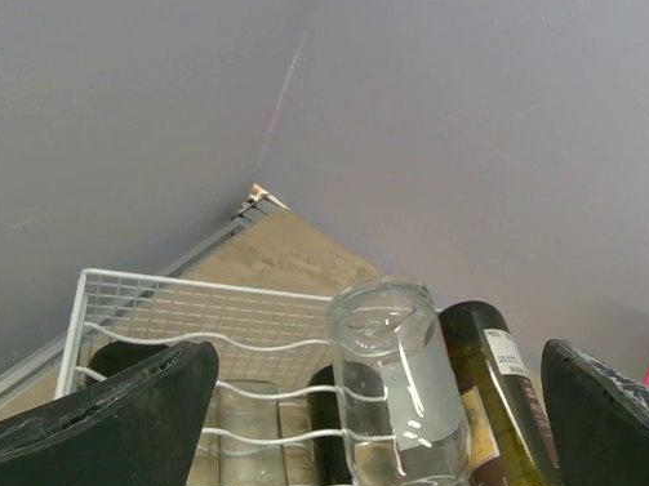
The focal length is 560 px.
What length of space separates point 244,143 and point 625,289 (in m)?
0.500

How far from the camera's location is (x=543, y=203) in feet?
2.029

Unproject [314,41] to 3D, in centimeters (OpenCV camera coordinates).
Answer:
(-1.0, -24.1, 67.8)

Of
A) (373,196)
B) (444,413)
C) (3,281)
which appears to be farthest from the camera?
(373,196)

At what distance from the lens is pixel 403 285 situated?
0.447 meters

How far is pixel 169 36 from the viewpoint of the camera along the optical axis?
0.483 metres

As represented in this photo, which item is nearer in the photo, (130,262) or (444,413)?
(444,413)

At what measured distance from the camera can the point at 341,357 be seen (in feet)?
1.444

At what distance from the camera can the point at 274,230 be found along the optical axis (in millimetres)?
756

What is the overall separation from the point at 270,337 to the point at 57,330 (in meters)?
0.207

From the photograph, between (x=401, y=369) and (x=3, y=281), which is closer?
(x=401, y=369)

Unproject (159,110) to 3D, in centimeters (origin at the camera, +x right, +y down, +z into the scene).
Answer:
(-14.6, -11.9, 52.9)

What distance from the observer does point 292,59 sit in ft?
2.281

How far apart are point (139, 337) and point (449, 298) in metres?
0.387

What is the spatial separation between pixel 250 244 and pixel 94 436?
62.9cm

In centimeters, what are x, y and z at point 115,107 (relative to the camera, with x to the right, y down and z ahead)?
(-16.7, -10.9, 47.9)

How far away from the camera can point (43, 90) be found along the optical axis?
408mm

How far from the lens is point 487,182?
0.643m

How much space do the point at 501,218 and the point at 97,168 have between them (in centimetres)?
43.3

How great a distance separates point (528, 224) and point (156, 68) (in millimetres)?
428

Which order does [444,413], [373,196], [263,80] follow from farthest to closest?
1. [373,196]
2. [263,80]
3. [444,413]

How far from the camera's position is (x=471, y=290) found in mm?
715

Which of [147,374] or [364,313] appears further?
[364,313]
